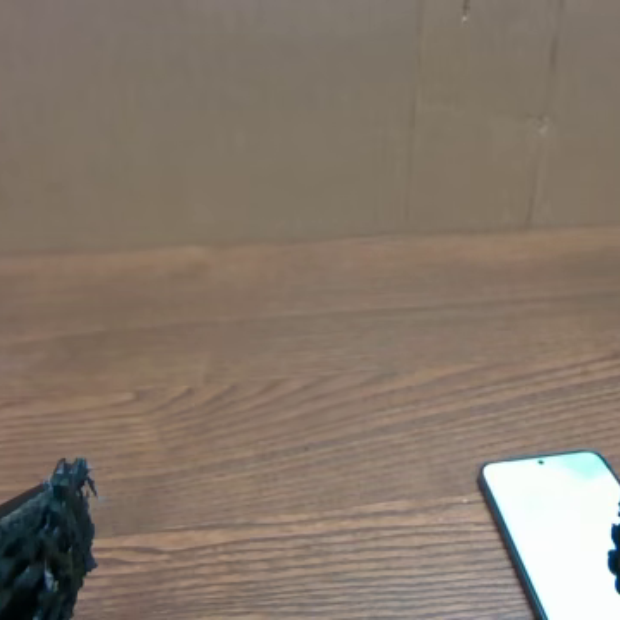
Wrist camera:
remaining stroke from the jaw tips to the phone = 16.1 centimeters.
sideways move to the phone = Right 10.6 centimeters.
